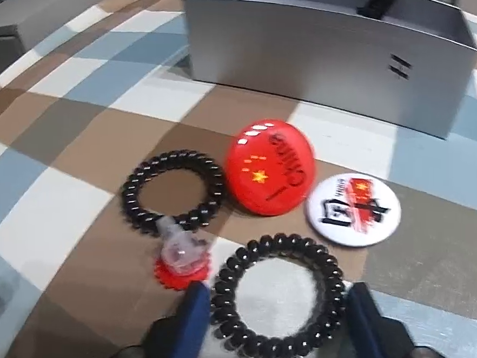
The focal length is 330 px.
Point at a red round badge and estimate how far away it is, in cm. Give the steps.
Position in the image: (269, 161)
Opposite edges: (237, 135), (303, 200)
Span in pixels = √((303 − 237)² + (200 − 135)²) = 93 px
Physical span ≈ 4.2 cm
Distance from the camera = focal length × physical span / span in pixels = 330 × 4.2 / 93 = 14.9 cm
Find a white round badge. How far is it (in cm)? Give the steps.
Position in the image: (350, 207)
Opposite edges: (305, 210), (401, 210)
Span in pixels = 401 − 305 = 96 px
Physical span ≈ 4.4 cm
Distance from the camera = focal length × physical span / span in pixels = 330 × 4.4 / 96 = 15.1 cm
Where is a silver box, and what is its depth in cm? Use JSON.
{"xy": [287, 34], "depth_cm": 17.6}
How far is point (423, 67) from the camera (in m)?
0.161
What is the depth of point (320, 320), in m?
0.115
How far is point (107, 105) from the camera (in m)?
0.210
